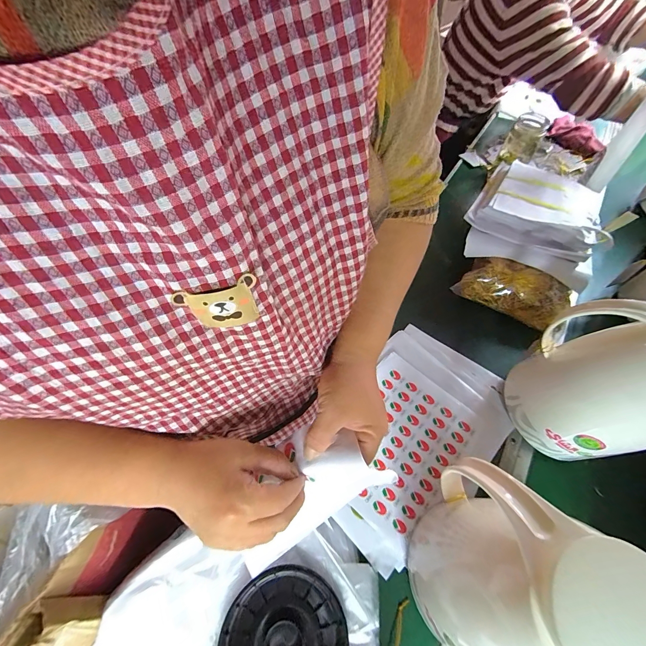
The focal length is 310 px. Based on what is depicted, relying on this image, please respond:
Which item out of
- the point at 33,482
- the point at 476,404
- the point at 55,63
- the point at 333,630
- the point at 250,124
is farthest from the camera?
the point at 476,404

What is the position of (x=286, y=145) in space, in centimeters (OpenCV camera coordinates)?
(-2.0, -9.8, 17.6)

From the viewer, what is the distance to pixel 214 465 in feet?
0.81

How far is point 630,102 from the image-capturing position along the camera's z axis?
72.0 centimetres

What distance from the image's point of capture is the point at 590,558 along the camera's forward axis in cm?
19.9

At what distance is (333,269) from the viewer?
239mm

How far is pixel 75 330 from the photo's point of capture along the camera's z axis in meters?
0.16

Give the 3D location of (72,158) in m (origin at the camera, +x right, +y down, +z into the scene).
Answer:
(-0.094, -0.061, 0.121)

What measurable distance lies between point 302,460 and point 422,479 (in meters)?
0.25

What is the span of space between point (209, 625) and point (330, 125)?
519 mm

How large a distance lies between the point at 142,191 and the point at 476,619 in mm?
424

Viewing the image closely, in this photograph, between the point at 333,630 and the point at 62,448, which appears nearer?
the point at 62,448

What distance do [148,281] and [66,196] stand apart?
49 mm

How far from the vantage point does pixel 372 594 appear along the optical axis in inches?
14.48

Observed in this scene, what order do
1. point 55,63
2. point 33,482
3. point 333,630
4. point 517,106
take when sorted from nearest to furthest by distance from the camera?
point 55,63 < point 33,482 < point 333,630 < point 517,106

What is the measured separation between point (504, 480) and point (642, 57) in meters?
1.71

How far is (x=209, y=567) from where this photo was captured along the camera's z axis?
14.58 inches

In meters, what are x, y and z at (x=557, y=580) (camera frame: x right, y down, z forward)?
(0.156, 0.171, 0.195)

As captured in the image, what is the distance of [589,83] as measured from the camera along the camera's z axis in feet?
2.52

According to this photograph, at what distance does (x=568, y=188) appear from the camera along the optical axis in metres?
0.64

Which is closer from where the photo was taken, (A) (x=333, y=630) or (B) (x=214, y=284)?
(B) (x=214, y=284)

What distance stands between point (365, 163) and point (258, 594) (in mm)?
475

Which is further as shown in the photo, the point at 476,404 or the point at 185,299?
the point at 476,404
